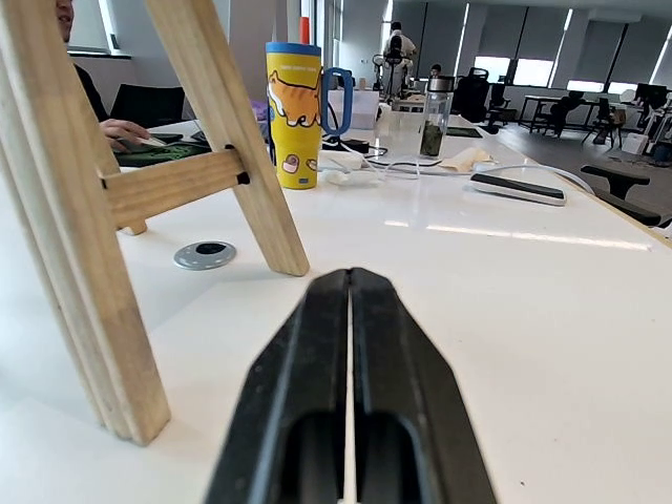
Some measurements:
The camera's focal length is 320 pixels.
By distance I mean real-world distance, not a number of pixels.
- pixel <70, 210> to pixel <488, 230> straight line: 427 mm
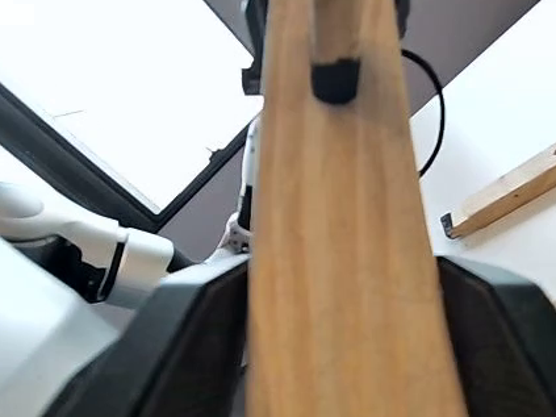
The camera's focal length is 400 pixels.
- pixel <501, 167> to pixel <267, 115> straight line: 394 mm
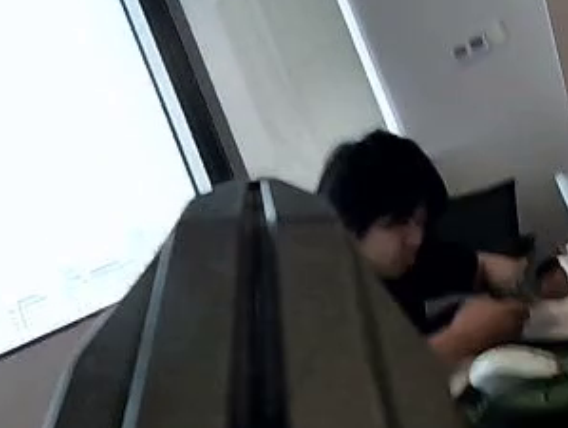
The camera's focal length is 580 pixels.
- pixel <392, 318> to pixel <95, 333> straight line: 35 mm
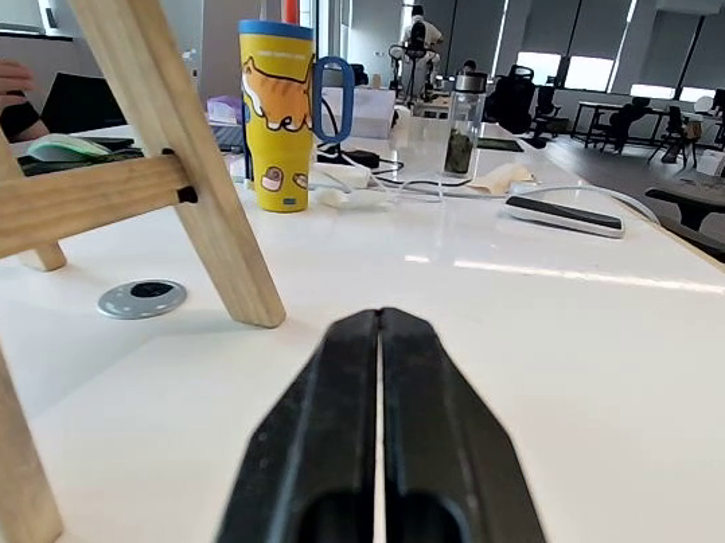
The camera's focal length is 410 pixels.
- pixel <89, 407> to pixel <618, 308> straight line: 391 mm
